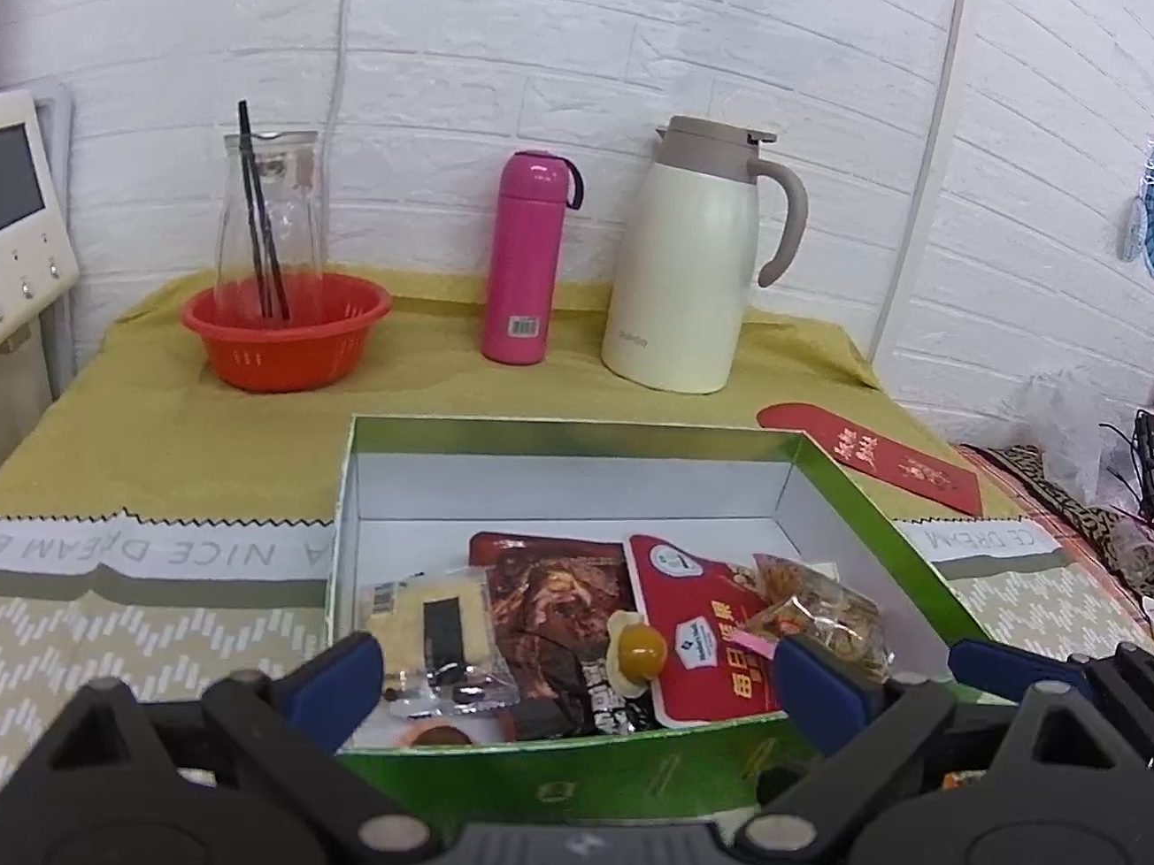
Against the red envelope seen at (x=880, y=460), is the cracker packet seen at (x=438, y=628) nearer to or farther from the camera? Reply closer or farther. closer
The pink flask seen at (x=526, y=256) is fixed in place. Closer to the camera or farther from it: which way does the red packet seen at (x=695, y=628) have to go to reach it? farther
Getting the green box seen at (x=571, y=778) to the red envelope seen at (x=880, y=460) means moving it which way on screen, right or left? right
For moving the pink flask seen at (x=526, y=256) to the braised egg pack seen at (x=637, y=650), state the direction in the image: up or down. down
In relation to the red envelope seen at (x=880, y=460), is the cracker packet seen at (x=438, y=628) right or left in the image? left
